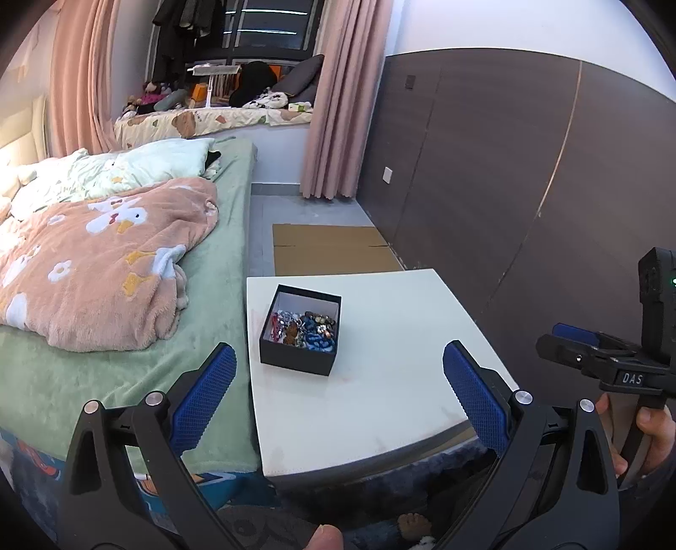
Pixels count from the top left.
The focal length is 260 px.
Q: For this image, determine the depth of the white tabletop seen at (380, 380).
A: 14.8 in
Q: Along the optical axis, what's the offset from the spot at (480, 109) to the spot at (287, 119)?
A: 30.9 in
Q: depth of the bed seen at (126, 368)
A: 11.3 in
Q: Need the farther of the spot at (324, 198) and the black box seen at (301, 338) from the camera.
A: the spot at (324, 198)
Q: Of the spot at (430, 266) and the spot at (331, 245), which sits deeper in the scene?
A: the spot at (331, 245)
